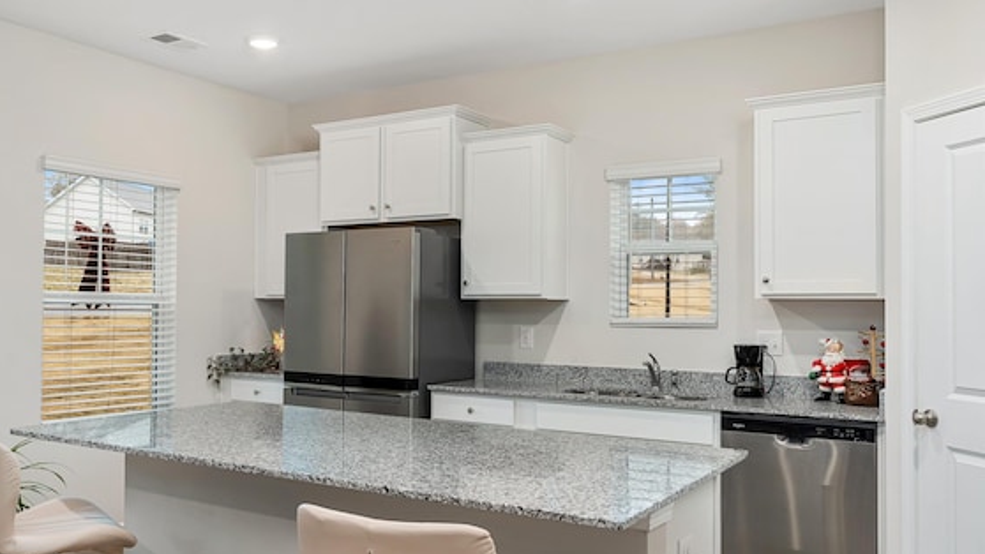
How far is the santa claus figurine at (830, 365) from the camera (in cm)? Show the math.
Endpoints: (828, 338), (826, 400)
Physical size: about 27.8 cm
Size in pixels = sqrt((828 - 826)^2 + (400 - 338)^2) = 62 px
Focal length: about 860 px
Distance from the camera = focal length * physical size / size in pixels = 860 * 27.8 / 62 = 385.6 cm
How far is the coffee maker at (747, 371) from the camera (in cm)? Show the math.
Endpoints: (750, 344), (750, 398)
Physical size: about 25.7 cm
Size in pixels = 398 - 344 = 54 px
Distance from the camera = focal length * physical size / size in pixels = 860 * 25.7 / 54 = 409.3 cm
